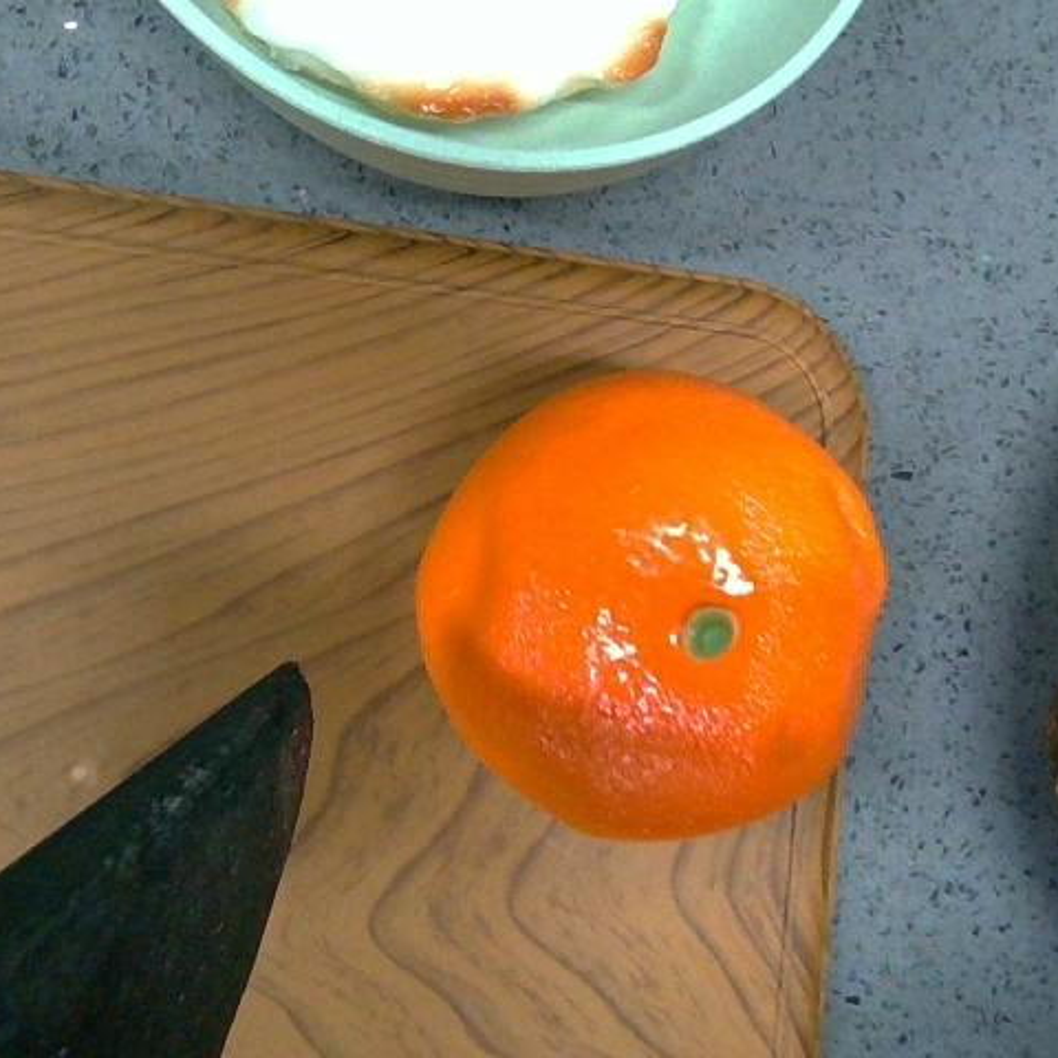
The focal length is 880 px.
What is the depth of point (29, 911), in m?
0.06
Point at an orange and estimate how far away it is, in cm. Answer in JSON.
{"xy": [651, 583], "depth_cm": 12.0}
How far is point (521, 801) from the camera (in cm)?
17.1
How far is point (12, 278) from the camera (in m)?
0.16
